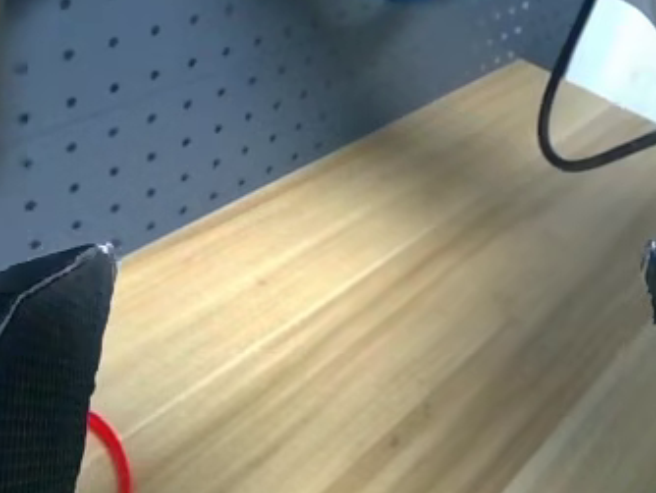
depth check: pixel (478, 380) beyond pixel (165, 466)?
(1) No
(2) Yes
(2) Yes
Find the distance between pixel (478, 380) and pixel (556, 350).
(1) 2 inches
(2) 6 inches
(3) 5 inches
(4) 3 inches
(1) 2 inches
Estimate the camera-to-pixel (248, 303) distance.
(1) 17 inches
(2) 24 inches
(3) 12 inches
(1) 17 inches
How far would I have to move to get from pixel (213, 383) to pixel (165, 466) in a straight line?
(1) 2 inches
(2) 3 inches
(1) 2 inches
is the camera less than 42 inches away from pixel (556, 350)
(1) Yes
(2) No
(1) Yes
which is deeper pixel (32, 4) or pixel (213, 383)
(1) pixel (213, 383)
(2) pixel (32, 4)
(1) pixel (213, 383)
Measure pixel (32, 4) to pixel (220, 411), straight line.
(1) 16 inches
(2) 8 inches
(2) 8 inches
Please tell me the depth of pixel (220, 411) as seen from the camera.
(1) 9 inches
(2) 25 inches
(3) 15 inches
(3) 15 inches
